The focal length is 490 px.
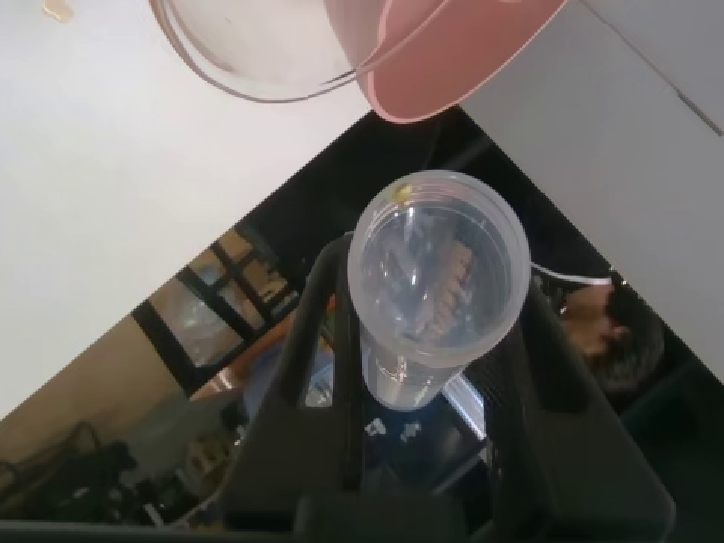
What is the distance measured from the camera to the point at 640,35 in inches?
13.87

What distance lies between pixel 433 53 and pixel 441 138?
2.156 feet

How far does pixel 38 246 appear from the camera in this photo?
25.2 centimetres

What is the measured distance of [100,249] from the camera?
0.290 metres

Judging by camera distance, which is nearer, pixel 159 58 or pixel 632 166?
pixel 159 58

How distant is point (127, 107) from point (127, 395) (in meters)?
2.136

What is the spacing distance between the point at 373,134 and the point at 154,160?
660 millimetres

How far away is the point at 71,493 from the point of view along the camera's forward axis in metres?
1.988

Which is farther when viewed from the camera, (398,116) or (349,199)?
(349,199)

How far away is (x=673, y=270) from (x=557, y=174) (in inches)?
7.37

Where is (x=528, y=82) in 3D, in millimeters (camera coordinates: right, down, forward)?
(187, -212, 543)

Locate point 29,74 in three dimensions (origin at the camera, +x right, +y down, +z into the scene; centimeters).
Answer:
(-11.7, -6.9, 17.5)

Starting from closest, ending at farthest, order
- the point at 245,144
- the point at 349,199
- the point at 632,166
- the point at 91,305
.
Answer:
the point at 245,144
the point at 91,305
the point at 632,166
the point at 349,199

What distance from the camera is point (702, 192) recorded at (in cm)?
41.5

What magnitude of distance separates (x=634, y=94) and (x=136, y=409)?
2226 millimetres

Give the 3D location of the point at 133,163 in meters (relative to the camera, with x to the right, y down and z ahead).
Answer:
(-0.114, -0.054, 0.248)

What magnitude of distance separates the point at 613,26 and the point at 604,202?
0.260 meters

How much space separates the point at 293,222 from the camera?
89.1cm

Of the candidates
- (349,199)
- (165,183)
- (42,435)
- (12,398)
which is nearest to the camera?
(165,183)

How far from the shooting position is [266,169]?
34.6cm

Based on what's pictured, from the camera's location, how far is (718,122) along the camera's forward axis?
1.137 ft

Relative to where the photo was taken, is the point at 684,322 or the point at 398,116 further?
the point at 684,322

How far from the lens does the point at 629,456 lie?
0.071 m
